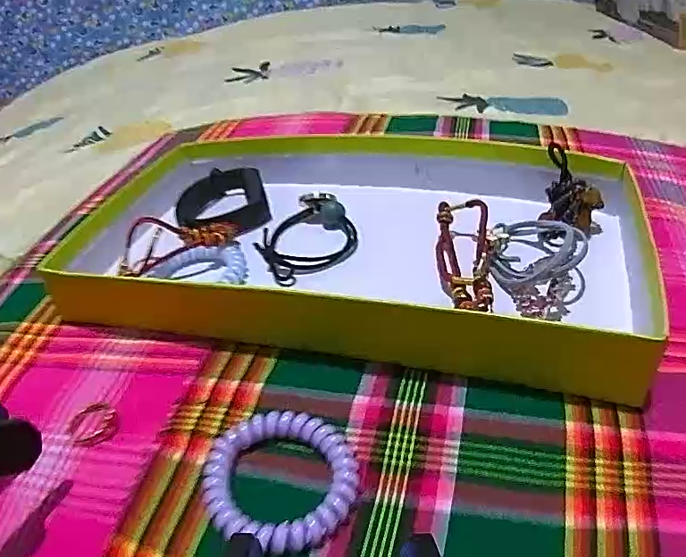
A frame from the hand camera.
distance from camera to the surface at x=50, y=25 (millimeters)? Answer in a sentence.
The surface at x=50, y=25 sits about 1208 mm away.
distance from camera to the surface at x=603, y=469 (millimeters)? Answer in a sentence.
The surface at x=603, y=469 sits about 158 mm away.
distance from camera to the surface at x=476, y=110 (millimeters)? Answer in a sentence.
The surface at x=476, y=110 sits about 644 mm away.
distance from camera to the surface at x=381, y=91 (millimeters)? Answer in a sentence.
The surface at x=381, y=91 sits about 746 mm away.
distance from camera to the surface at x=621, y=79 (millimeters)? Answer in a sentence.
The surface at x=621, y=79 sits about 783 mm away.
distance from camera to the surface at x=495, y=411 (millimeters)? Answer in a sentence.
The surface at x=495, y=411 sits about 184 mm away.
